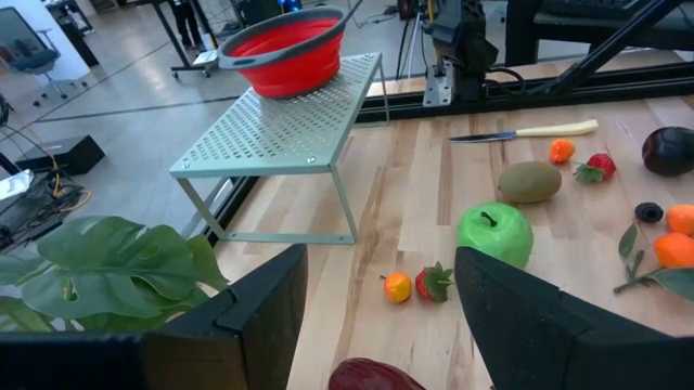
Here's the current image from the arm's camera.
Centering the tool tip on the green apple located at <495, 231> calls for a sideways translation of 13 centimeters right.
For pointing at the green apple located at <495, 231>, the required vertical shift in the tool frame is down.
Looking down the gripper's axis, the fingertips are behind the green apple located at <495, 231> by 21 centimeters.
